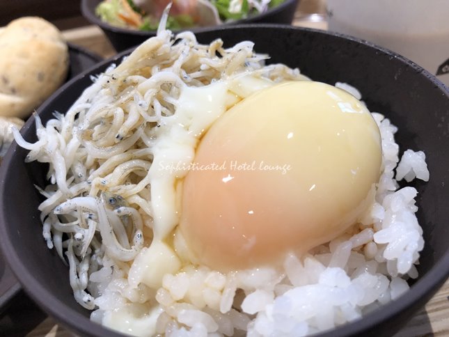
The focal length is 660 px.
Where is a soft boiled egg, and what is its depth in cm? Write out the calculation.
Location: (279, 175)
Edge pixels: (187, 245), (367, 110)
Apparent span = sqrt((367 - 187)^2 + (245 - 110)^2) = 225 px
True span: about 5.2 cm
Distance = focal length * true span / apparent span = 660 * 5.2 / 225 = 15.3 cm
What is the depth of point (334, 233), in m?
0.15
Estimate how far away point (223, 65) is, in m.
0.18
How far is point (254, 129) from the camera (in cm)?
15.6
